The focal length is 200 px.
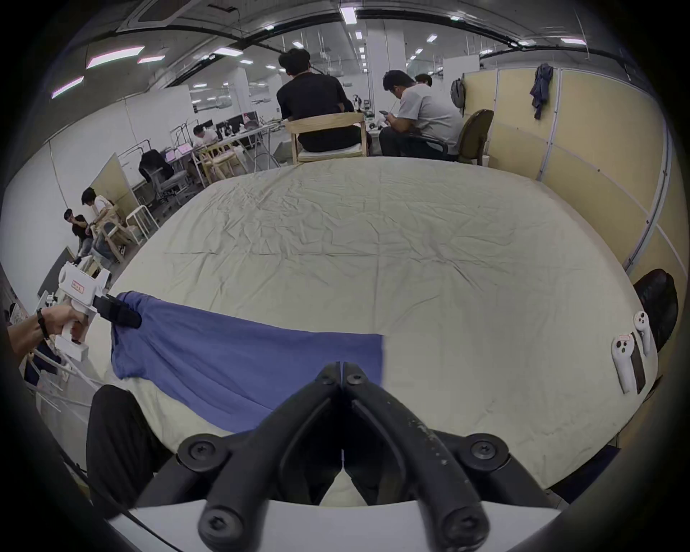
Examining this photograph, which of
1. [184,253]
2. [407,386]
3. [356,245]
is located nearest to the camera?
[407,386]

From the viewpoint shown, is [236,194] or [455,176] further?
[236,194]

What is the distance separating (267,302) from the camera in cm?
34.1

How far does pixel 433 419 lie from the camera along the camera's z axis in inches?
7.49

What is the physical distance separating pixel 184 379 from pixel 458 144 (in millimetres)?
1564

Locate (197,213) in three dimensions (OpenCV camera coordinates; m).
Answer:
(-0.633, -0.271, 0.697)

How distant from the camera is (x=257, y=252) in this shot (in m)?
0.443

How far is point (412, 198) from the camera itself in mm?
540

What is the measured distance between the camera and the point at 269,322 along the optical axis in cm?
31.2

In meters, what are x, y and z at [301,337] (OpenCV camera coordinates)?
(-0.064, 0.088, 0.284)

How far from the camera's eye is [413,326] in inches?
11.05

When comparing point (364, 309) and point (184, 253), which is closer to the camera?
point (364, 309)

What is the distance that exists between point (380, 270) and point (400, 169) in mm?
580

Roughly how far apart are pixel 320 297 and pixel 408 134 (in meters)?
1.322

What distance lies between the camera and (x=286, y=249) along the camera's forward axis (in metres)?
0.437

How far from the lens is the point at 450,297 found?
306 millimetres

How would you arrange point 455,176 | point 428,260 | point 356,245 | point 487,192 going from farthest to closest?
point 455,176
point 487,192
point 356,245
point 428,260

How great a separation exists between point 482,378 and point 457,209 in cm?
43.8

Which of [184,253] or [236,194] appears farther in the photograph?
[236,194]

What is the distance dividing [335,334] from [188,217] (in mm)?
853

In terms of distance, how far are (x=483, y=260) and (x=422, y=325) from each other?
0.210 meters

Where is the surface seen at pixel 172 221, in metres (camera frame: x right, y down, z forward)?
(-0.803, -0.255, 0.703)

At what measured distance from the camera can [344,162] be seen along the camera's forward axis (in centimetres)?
85.2
